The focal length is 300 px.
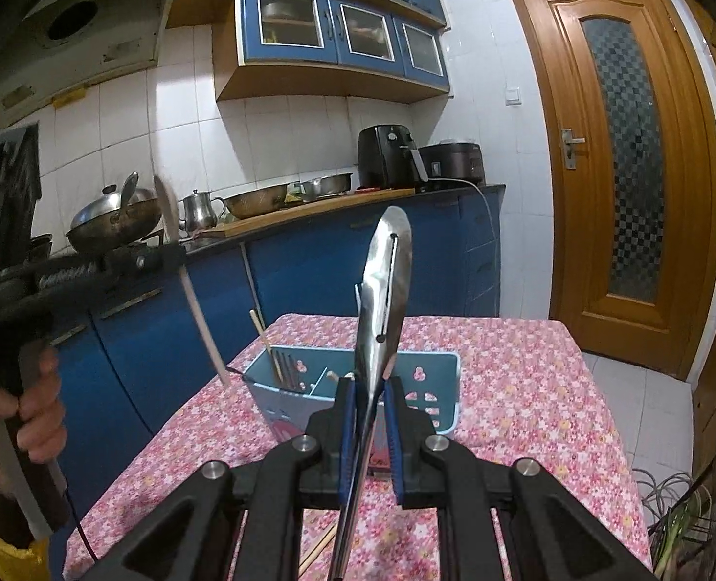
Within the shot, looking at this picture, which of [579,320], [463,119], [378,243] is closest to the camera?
[378,243]

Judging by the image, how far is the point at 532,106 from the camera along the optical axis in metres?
1.019

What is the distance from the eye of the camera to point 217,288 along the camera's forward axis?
0.610 metres

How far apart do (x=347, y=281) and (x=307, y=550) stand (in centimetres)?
70.5

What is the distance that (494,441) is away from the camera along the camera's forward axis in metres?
0.259

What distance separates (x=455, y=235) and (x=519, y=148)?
605mm

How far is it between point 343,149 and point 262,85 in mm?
521

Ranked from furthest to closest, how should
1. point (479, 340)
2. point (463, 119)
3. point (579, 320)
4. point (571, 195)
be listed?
point (463, 119) → point (579, 320) → point (571, 195) → point (479, 340)

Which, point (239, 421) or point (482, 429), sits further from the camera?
point (239, 421)

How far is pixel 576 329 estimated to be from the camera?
3.821 feet

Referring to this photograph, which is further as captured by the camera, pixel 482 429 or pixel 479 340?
pixel 479 340

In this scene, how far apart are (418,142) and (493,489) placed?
1812 mm

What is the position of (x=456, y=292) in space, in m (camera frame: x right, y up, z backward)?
(0.411, -0.007, -1.209)

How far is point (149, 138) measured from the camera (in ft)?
2.590

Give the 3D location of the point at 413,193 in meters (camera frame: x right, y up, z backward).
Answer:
(0.172, 0.309, -0.908)

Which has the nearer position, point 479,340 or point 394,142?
point 479,340

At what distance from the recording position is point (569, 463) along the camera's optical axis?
19.8 cm

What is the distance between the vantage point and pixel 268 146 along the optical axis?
3.603ft

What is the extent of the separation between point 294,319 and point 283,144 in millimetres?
872

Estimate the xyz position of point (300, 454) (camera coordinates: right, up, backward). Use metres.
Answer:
(-0.016, -0.044, -0.071)

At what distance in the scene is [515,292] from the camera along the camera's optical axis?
1.440m

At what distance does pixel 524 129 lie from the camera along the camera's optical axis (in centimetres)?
110.5

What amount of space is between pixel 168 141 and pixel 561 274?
1742mm
